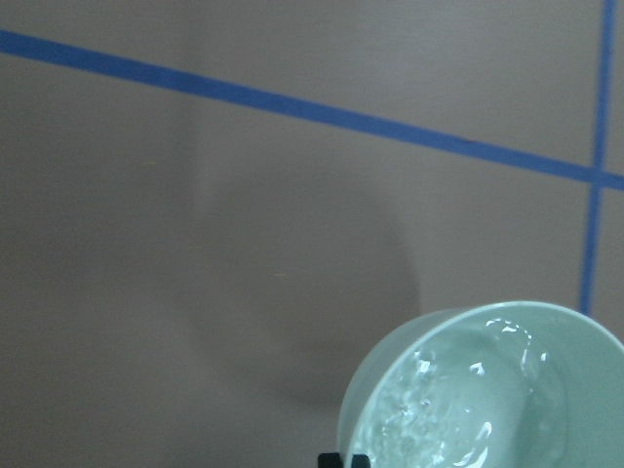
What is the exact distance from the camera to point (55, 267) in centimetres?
20.8

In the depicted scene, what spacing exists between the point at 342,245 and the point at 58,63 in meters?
0.160

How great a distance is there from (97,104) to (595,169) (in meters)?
0.289

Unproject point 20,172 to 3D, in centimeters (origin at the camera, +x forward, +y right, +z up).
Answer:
(20.2, -13.0, 2.9)

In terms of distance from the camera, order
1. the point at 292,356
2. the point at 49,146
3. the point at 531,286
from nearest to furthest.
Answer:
the point at 49,146, the point at 292,356, the point at 531,286

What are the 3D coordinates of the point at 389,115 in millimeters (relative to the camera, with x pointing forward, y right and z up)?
(248, 42, 66)

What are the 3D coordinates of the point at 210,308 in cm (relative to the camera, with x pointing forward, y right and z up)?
(22.7, -5.1, -3.6)

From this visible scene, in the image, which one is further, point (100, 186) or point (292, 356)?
point (292, 356)

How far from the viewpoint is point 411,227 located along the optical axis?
0.833 feet

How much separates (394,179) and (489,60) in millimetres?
92

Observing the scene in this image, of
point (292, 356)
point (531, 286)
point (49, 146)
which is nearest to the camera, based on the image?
point (49, 146)

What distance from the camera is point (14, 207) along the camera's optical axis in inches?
7.96

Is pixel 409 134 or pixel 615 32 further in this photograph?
pixel 615 32

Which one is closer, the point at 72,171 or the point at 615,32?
the point at 72,171

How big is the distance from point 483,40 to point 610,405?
0.655ft

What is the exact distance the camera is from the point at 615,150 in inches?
11.43

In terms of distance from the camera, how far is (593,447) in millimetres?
196

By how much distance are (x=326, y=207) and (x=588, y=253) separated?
174 mm

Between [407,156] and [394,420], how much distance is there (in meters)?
0.137

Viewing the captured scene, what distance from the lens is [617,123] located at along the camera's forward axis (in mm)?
290

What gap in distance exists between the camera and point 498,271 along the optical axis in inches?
10.56

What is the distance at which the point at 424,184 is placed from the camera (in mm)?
255

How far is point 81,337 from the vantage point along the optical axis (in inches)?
8.34
